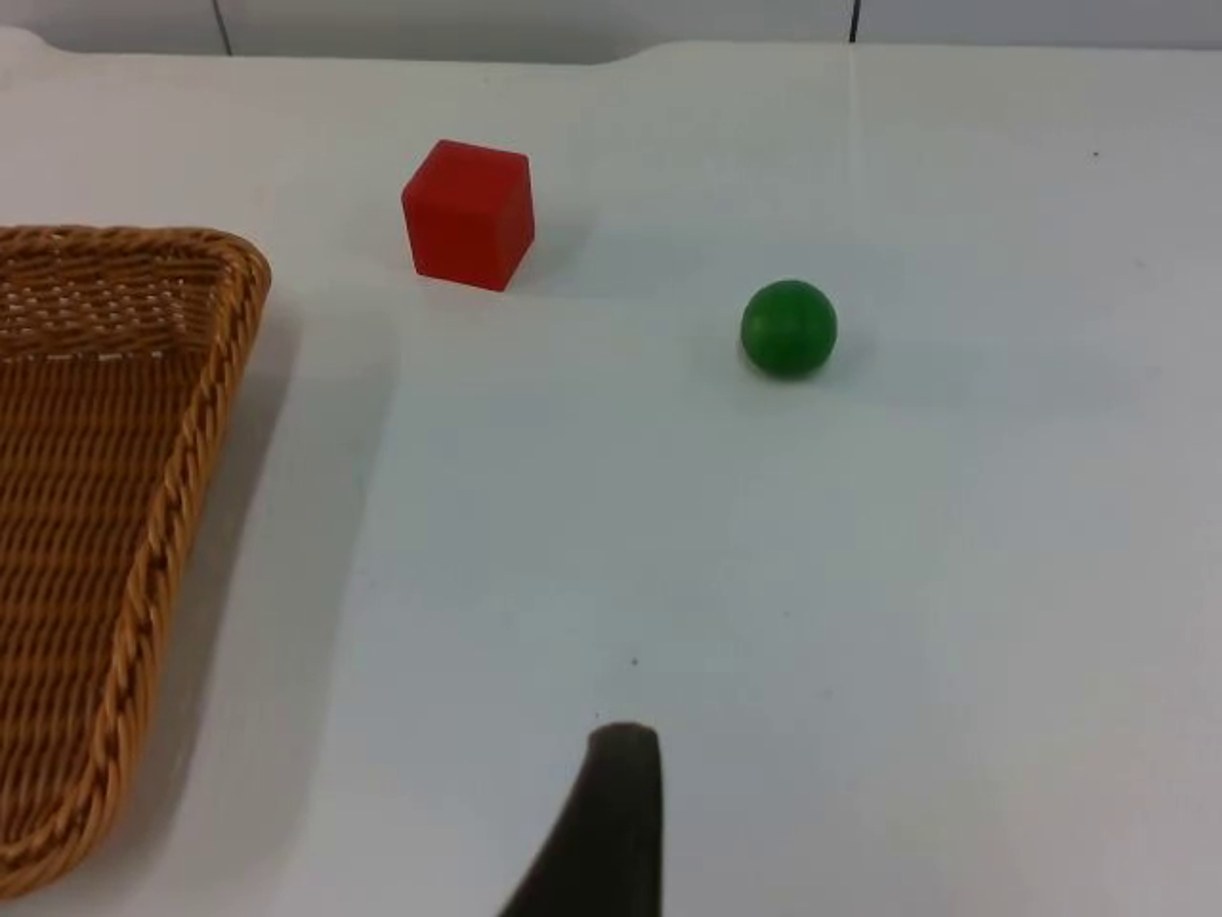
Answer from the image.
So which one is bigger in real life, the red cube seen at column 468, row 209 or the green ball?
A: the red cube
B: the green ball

A

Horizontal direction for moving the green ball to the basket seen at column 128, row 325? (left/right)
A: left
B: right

A

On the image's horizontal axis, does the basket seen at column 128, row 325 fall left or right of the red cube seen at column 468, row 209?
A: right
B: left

B

